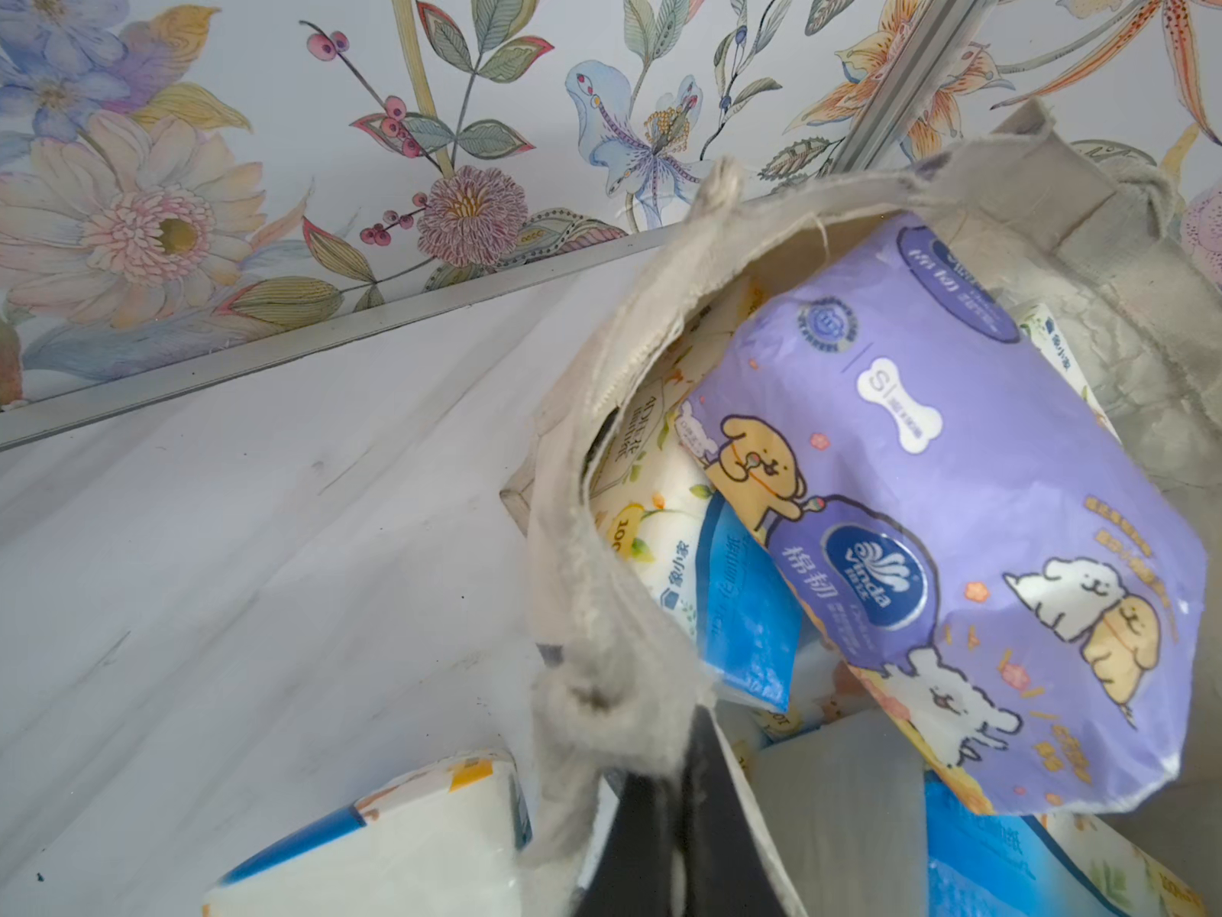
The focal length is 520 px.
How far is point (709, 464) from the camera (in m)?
0.135
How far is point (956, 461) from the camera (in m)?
0.121
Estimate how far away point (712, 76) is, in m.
0.431
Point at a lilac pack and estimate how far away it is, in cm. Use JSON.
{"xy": [995, 568], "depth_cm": 11.5}
